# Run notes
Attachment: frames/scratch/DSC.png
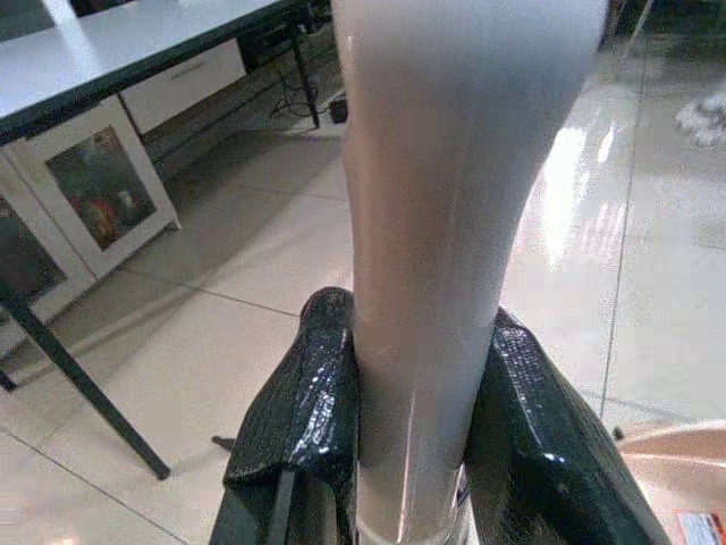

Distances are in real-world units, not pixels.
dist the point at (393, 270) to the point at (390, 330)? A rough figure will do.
About 0.01 metres.
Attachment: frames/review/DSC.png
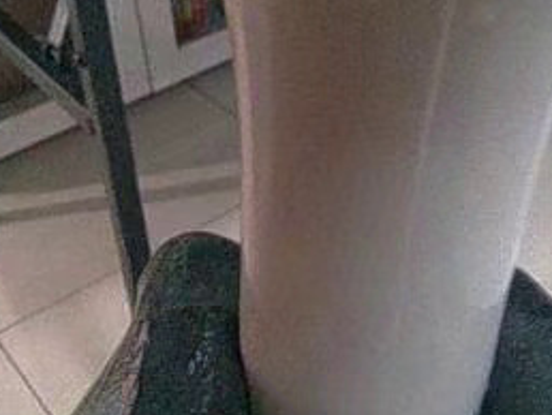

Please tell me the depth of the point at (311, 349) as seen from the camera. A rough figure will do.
That's 0.06 metres.
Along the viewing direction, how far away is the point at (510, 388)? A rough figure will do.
It's roughly 0.07 metres from the lens.
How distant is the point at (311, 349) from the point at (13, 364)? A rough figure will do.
It comes to 1.04 metres.
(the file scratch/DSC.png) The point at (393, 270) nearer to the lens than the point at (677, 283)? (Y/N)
Y
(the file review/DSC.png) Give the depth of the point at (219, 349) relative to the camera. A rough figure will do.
Close to 0.07 metres.
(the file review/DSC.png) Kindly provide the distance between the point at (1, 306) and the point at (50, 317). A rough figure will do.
Straight line: 0.08 metres.
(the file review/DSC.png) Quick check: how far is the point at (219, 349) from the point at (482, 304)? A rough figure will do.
~0.02 metres
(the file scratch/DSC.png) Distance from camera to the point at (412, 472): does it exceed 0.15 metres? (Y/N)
N
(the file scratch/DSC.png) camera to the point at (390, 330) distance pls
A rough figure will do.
I'd estimate 0.06 metres.
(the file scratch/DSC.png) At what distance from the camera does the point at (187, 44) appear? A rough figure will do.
0.68 metres, roughly.
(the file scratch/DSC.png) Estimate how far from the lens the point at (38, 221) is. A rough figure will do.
The point at (38, 221) sits about 1.17 metres away.
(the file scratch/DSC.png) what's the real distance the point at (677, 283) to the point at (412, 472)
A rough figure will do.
roughly 1.12 metres
